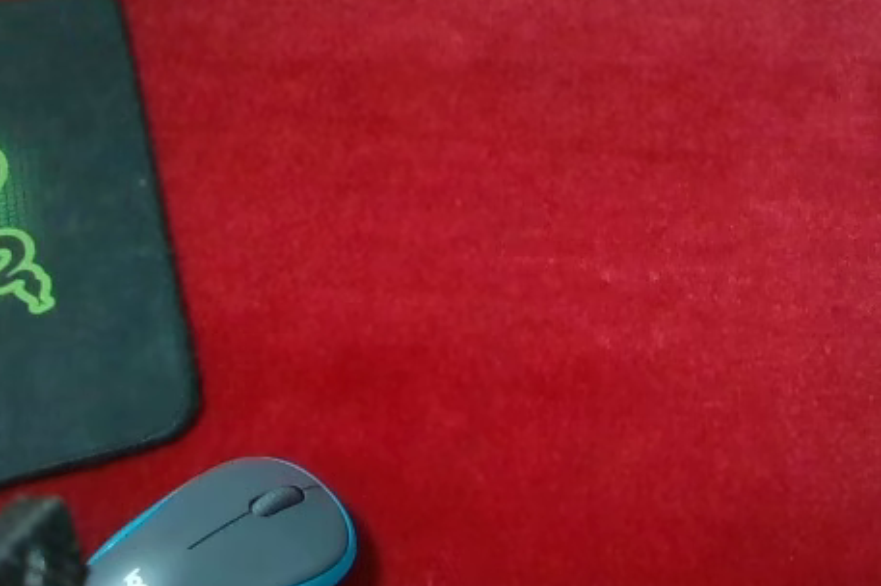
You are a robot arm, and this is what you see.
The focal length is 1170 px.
Query: How far in the gripper's pointing direction does the mouse near <228, 559> lie beyond the fingertips? Report lengths in meters.
Result: about 0.194 m
Query: Q: lateral offset of the mouse near <228, 559> from the end effector's fingertips. Report lengths in meters.
Result: left by 0.076 m
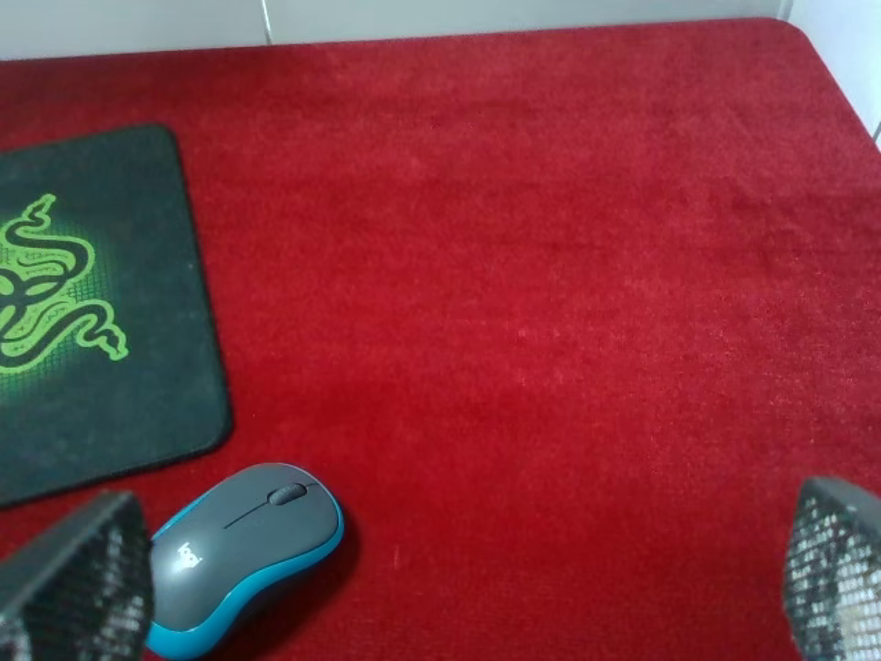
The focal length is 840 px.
Query: How far in the gripper's pointing direction does the mouse near <267, 523> lie beyond the fingertips? Report lengths in meters.
Result: about 0.200 m
Query: Q: lateral offset of the mouse near <267, 523> from the end effector's fingertips. Report lengths in meters.
Result: left by 0.071 m
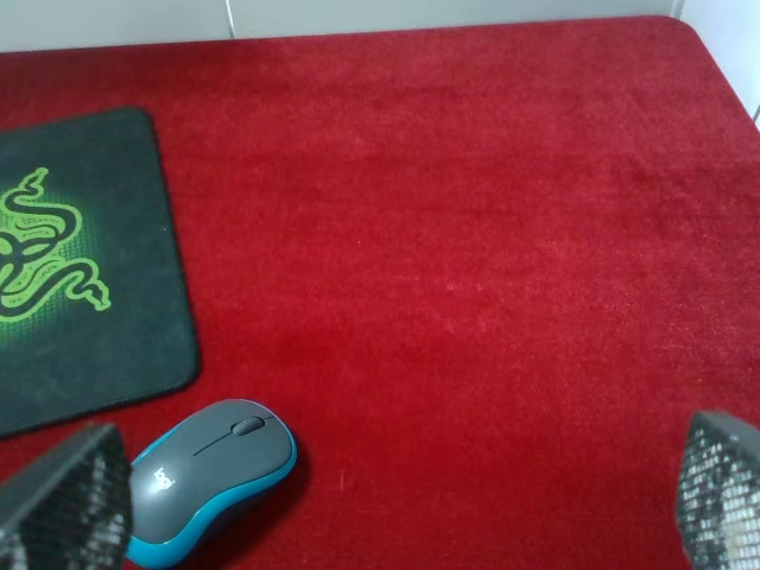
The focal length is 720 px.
Query: How far in the gripper's pointing direction does the mouse near <217, 462> lie beyond the fingertips? Report lengths in meters.
Result: about 0.194 m
Query: Q: lateral offset of the mouse near <217, 462> from the end effector's fingertips. Report lengths in meters.
Result: left by 0.076 m
